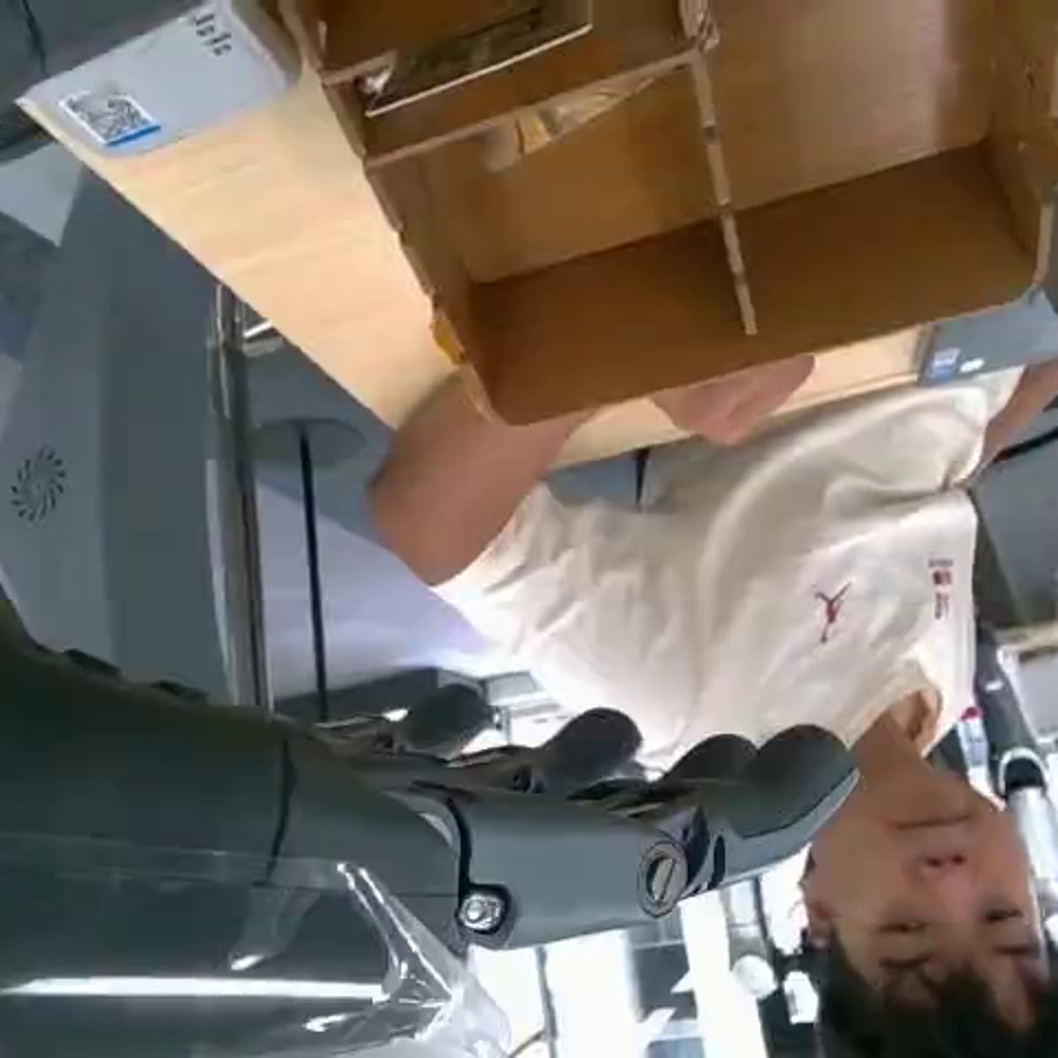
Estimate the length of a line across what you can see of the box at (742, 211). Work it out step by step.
True size ≈ 21.0 cm
Edges: (386, 211), (1050, 211)
Size in the image = 1050 − 386 = 664 px
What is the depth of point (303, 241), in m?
0.446
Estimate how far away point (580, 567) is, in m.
0.781
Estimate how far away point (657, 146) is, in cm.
32.6
